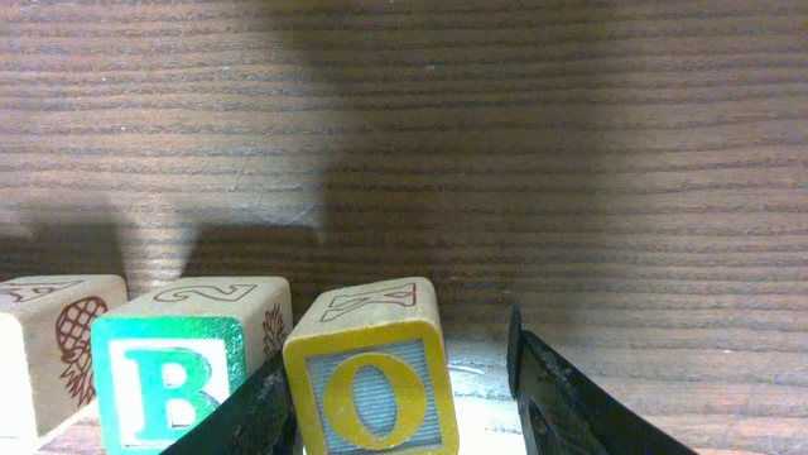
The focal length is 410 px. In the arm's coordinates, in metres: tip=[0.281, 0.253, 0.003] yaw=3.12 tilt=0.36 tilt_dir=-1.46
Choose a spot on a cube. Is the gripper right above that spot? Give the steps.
Cube: at (362, 348)
Going straight down, the gripper lands at: (399, 376)
Error right in the picture ~ -0.005 m
Error up in the picture ~ 0.015 m
Picture right, in the arm's axes = (cos(yaw), sin(yaw)) = (cos(3.12), sin(3.12)) = (-1.000, 0.022)
Picture up, in the arm's axes = (-sin(yaw), cos(yaw)) = (-0.022, -1.000)
Move = error right * picture right + error up * picture up = -0.005 * (-1.000, 0.022) + 0.015 * (-0.022, -1.000) = (0.005, -0.015) m
New position = tip + move = (0.281, 0.253) + (0.005, -0.015) = (0.286, 0.238) m
Distance to move = sqrt(0.005**2 + (-0.015)**2) = 0.016 m
Lined up (within 0.02 m)? 0.016 < 0.02, so yes
